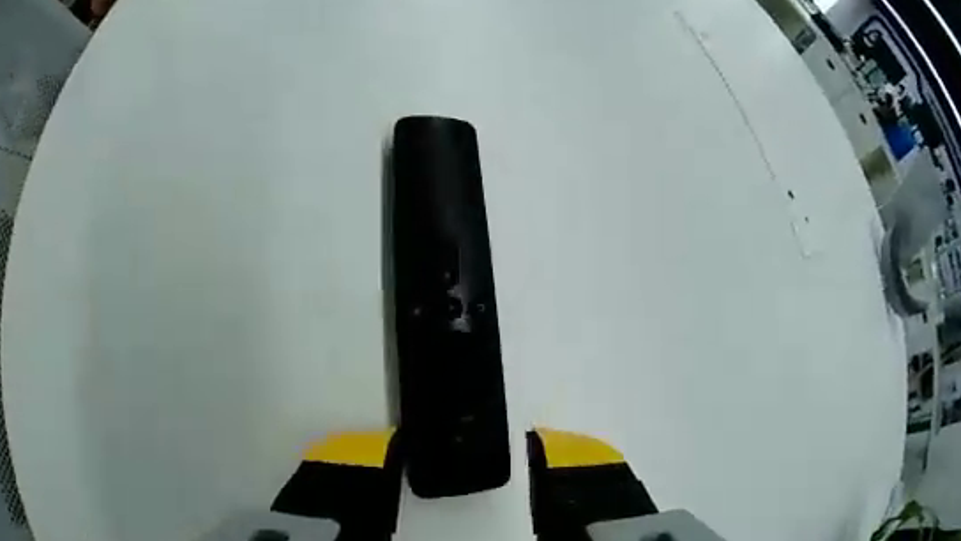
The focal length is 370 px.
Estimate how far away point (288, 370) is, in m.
0.123
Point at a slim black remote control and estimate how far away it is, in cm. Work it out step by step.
Position in the image: (451, 368)
Opposite edges: (396, 309), (495, 301)
Size in pixels = √((495 − 396)² + (309 − 301)²) = 99 px
True size ≈ 3.6 cm
Depth = focal length × true size / size in pixels = 370 × 3.6 / 99 = 13.5 cm
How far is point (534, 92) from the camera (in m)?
0.192
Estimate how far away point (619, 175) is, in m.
0.187
